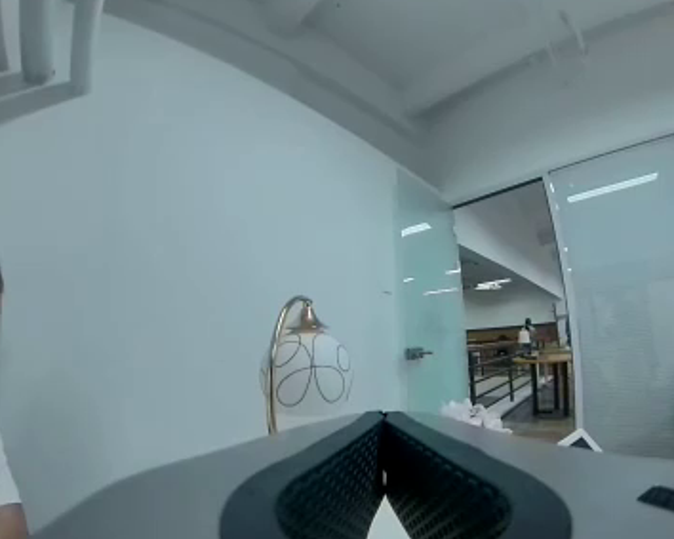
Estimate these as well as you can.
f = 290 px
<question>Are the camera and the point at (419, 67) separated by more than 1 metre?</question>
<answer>Yes.</answer>
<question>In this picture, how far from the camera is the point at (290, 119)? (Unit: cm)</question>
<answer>Around 159.7 centimetres.</answer>
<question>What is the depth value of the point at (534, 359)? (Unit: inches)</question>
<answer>I'd estimate 96.0 inches.</answer>
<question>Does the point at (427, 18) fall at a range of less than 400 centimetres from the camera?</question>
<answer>Yes.</answer>
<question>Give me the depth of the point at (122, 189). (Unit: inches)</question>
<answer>It's about 39.1 inches away.</answer>
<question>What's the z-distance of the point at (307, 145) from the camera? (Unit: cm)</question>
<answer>That's 164.3 centimetres.</answer>
